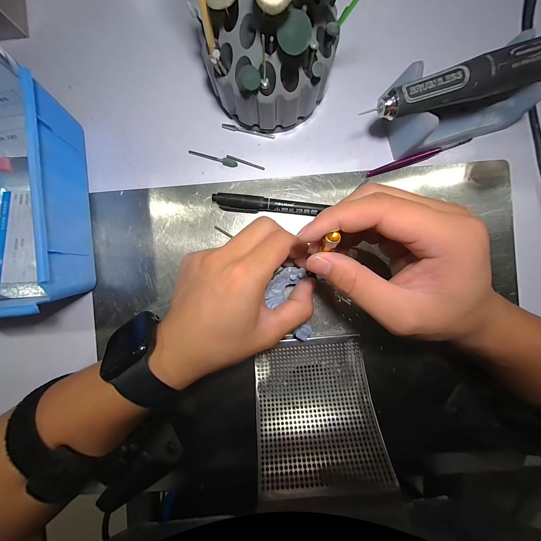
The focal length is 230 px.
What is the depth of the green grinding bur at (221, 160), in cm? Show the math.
Opposite edges: (188, 151), (237, 164)
Real span: about 4.7 cm
Apparent span = sqrt((237 - 188)^2 + (164 - 151)^2) = 51 px
Depth = focal length * real span / apparent span = 230 * 4.7 / 51 = 21.2 cm
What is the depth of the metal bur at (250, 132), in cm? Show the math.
Opposite edges: (221, 125), (274, 137)
Real span: about 5.1 cm
Apparent span = sqrt((274 - 221)^2 + (137 - 125)^2) = 54 px
Depth = focal length * real span / apparent span = 230 * 5.1 / 54 = 21.7 cm
